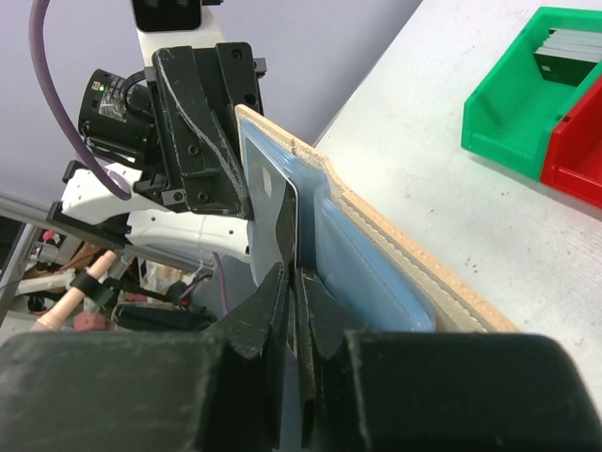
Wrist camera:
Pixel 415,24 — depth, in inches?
The camera is 28.3 in from pixel 415,24.
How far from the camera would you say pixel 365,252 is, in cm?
11.0 cm, roughly.
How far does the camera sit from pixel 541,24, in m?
Approximately 0.449 m.
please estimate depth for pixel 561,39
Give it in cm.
It's 43.9 cm away.
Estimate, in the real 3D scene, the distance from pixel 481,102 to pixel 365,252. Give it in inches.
They're about 17.9 in apart.
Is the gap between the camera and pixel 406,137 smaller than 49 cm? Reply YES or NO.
NO
